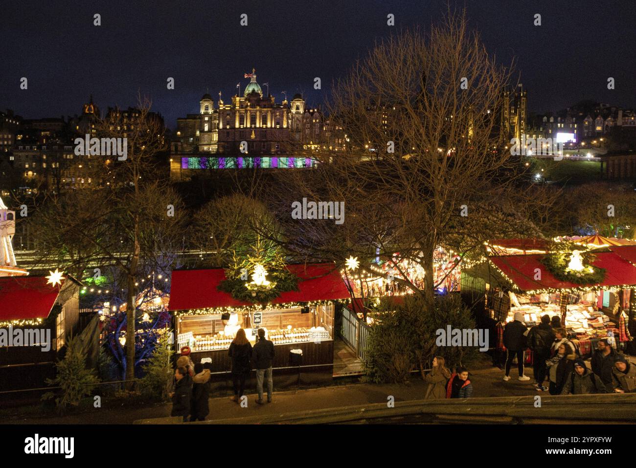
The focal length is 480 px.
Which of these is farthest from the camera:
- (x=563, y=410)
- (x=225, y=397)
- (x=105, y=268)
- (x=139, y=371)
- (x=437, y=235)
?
(x=105, y=268)

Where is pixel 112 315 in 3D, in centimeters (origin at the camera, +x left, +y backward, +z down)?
(825, -1916, 325)

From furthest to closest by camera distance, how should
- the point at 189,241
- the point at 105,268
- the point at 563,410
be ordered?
the point at 189,241 > the point at 105,268 > the point at 563,410

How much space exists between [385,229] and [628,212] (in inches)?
1193

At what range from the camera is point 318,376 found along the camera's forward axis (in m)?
9.95

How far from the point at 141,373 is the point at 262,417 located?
15.8 metres

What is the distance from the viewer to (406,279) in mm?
10750

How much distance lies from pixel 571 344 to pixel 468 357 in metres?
2.25

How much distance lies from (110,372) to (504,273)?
10.5 metres

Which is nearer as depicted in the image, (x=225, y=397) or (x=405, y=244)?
(x=225, y=397)

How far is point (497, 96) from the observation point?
11.3 m

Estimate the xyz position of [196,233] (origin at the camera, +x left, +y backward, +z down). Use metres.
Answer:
(8.01, -31.47, -0.05)

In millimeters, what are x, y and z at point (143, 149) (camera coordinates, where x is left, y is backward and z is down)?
(3846, -10531, -1861)

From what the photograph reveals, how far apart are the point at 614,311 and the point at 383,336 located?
699 cm

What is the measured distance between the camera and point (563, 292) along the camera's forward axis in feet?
36.0

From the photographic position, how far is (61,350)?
968cm

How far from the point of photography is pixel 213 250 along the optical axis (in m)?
28.9

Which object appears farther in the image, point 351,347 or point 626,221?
point 626,221

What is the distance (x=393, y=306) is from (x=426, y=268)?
5.04 ft

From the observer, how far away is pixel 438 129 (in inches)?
433

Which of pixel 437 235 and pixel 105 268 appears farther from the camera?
pixel 105 268

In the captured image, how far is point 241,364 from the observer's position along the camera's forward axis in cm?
853

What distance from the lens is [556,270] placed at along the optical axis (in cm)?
1109
